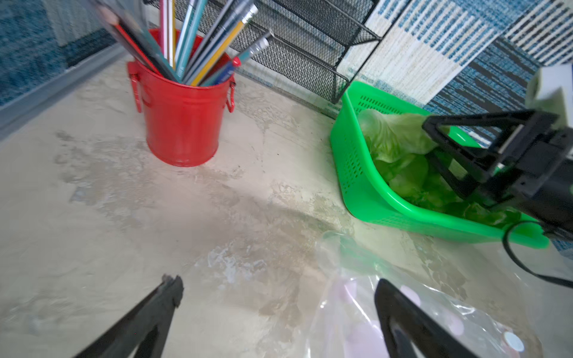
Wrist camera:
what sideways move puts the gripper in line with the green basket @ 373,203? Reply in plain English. 12.6 cm to the right to line up with the green basket.
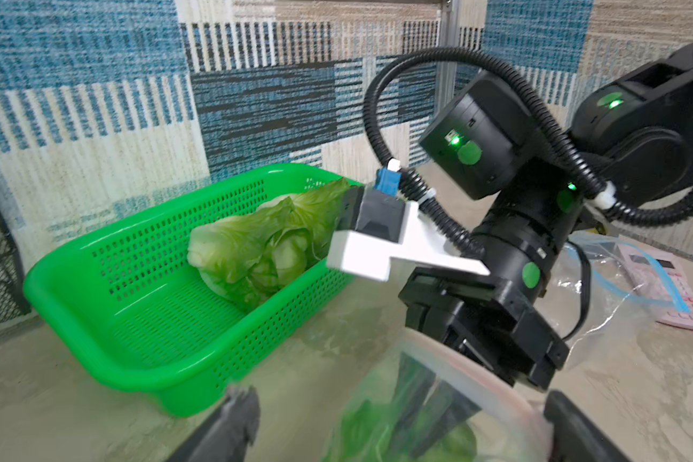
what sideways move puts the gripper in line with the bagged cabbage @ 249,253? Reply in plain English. 16.5 cm to the left to line up with the bagged cabbage @ 249,253.
